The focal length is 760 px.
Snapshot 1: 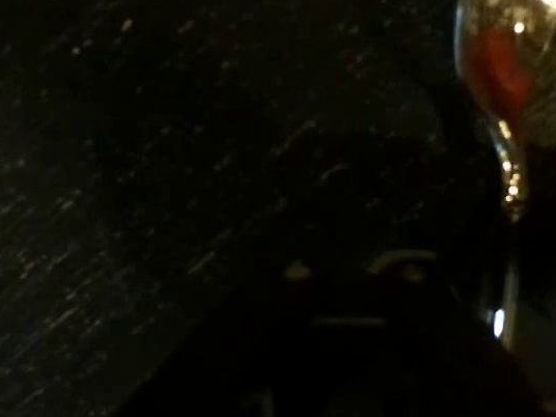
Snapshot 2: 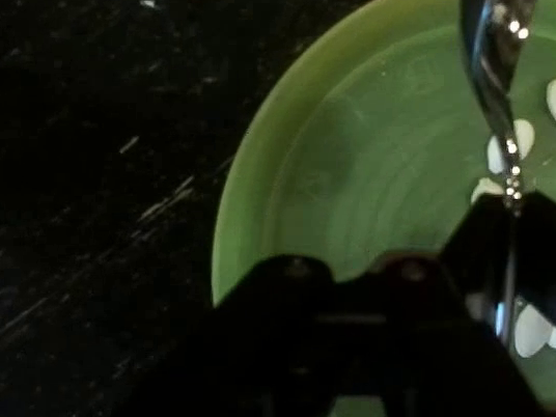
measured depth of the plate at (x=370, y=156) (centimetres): 24
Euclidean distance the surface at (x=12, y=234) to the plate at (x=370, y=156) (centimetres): 11
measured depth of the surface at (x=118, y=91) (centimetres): 24
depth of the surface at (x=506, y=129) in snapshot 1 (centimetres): 16
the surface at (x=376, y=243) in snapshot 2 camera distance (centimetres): 25
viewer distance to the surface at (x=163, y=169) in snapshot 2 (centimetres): 24
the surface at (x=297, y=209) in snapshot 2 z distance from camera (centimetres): 25
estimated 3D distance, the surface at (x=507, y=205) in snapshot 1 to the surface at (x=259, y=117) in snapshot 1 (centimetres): 6
